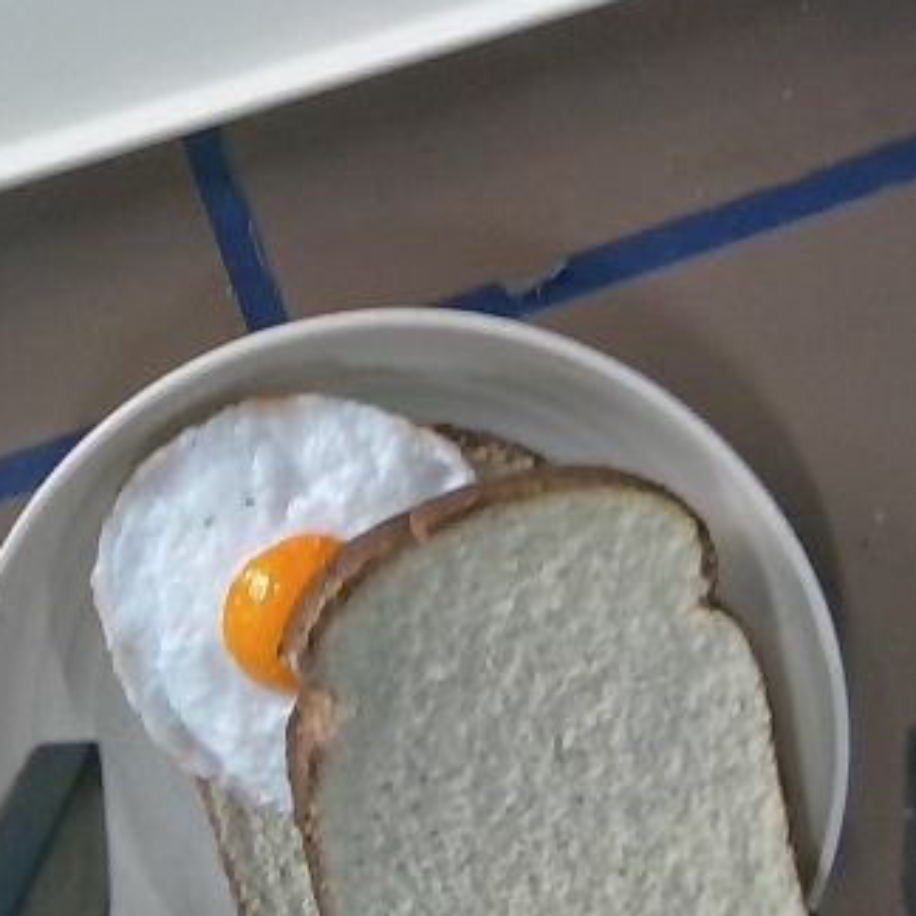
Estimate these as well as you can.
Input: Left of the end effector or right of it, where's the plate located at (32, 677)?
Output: The plate located at (32, 677) is positioned to the gripper's left.
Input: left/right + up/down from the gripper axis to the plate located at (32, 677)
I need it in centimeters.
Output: To center the plate located at (32, 677) on the tool axis, the gripper moves 9.4 cm to the left and 4.3 cm down.
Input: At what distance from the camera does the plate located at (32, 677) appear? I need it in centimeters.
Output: The distance between the lens and the plate located at (32, 677) is 29.3 cm.
